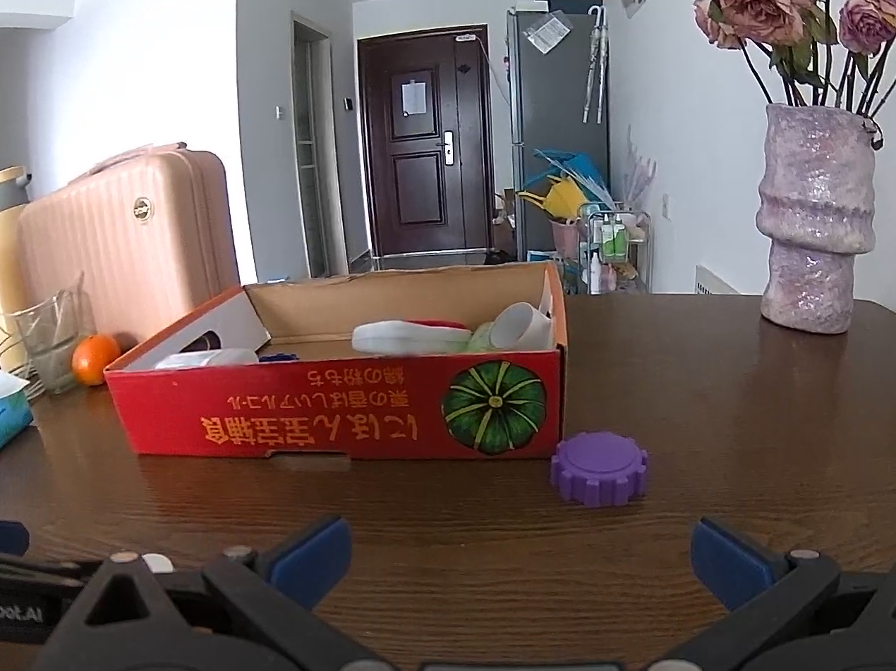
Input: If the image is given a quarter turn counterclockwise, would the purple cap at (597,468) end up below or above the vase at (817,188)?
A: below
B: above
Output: A
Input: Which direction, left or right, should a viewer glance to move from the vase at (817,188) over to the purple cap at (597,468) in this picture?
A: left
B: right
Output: A
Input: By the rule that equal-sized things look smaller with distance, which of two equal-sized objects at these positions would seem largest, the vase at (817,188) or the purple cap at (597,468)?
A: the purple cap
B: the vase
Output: A
